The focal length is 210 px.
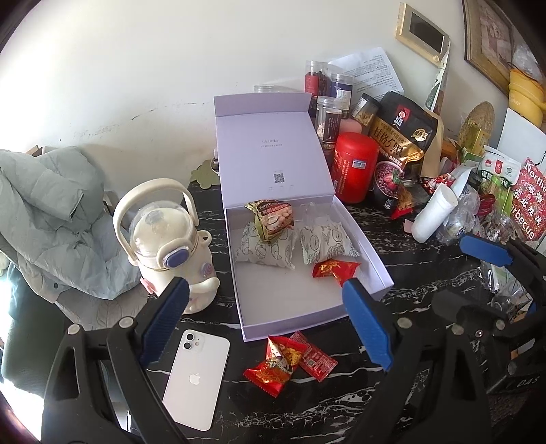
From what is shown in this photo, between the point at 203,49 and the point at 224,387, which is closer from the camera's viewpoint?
the point at 224,387

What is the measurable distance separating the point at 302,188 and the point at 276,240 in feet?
0.426

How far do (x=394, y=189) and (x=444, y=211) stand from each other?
5.43 inches

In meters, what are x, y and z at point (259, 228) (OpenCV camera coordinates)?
(-0.012, 0.015, 0.333)

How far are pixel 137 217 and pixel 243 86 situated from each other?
0.481 metres

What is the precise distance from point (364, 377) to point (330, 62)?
2.259 feet

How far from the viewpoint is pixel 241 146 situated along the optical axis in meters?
0.418

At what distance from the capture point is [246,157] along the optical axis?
0.411 metres

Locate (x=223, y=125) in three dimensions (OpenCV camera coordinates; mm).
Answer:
(-96, -210, 430)

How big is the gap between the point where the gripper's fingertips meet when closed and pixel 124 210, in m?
0.148

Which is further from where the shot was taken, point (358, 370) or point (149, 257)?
point (358, 370)

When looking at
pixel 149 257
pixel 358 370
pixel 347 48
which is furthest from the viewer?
pixel 347 48

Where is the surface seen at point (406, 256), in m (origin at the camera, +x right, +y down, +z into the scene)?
(0.294, 0.078, 0.364)

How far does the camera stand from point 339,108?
1.334 ft

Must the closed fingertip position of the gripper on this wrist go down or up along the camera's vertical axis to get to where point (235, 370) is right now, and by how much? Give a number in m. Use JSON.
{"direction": "down", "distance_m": 0.168}

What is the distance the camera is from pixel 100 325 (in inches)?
17.92

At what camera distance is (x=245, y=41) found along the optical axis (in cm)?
40.7

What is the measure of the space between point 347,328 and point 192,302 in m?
0.225

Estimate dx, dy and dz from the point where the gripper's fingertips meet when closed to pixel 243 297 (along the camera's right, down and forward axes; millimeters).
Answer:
(-35, 87, 178)

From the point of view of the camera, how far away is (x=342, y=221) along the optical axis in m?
0.393

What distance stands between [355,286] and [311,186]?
328mm

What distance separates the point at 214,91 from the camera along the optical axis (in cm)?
50.3

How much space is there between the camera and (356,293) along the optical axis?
0.095 metres

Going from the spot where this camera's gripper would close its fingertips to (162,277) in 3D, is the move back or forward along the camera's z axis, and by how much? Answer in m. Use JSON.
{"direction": "forward", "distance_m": 0.078}

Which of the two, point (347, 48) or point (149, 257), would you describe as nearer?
point (149, 257)

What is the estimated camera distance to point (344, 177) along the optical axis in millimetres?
445

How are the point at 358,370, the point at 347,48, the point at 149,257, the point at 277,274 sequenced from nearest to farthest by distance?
the point at 149,257 → the point at 358,370 → the point at 277,274 → the point at 347,48
